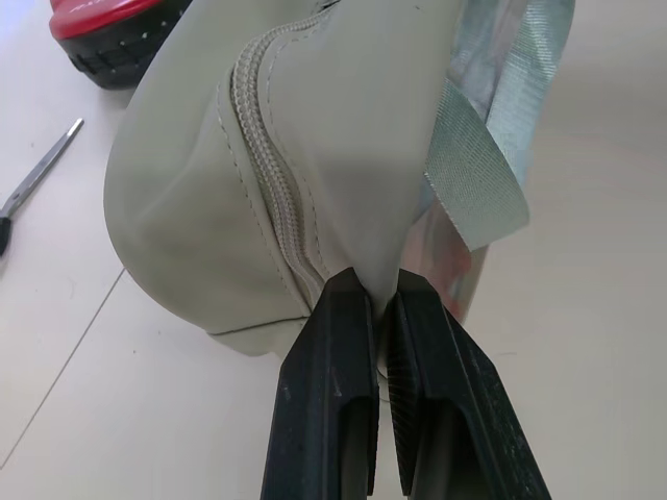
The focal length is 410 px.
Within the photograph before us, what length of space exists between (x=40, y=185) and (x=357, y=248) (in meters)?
0.374

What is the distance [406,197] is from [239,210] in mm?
46

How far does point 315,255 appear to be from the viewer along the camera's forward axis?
0.104 meters

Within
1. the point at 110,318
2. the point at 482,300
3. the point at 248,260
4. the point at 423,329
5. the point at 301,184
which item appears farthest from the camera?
the point at 110,318

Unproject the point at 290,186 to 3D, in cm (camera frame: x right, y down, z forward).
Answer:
(-1.0, -1.5, 9.5)

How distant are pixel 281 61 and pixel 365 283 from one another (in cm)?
5.5

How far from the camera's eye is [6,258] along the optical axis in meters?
0.318

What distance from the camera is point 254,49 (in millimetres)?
98

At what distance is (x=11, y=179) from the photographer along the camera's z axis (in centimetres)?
36.3

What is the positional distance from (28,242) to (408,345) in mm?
357

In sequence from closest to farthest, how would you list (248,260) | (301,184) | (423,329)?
(423,329) → (301,184) → (248,260)

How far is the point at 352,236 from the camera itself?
0.082 m

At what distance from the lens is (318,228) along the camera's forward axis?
9.7cm

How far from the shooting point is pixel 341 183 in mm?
80

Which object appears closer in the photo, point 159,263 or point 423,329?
point 423,329

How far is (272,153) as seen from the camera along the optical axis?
0.092 meters

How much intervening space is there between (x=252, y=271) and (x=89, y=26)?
287mm

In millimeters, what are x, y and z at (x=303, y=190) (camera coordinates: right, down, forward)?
(-7, -14, 93)

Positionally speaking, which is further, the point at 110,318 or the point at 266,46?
the point at 110,318

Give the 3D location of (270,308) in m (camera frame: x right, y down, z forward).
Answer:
(-0.021, 0.019, 0.137)

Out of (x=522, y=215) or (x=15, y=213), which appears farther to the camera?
(x=15, y=213)

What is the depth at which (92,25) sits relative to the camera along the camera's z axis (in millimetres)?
292
